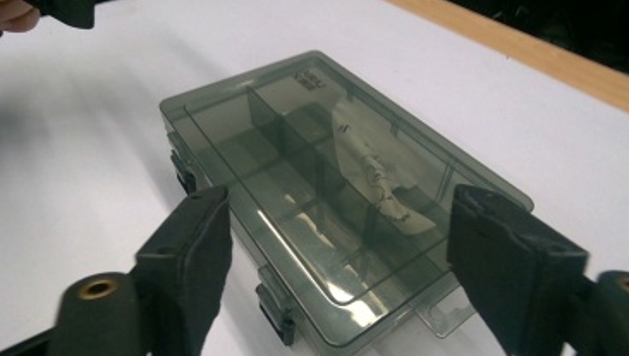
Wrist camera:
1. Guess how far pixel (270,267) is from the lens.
6.6 inches.
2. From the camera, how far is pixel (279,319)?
6.7 inches.
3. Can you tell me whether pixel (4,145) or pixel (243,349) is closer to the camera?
Pixel (243,349).
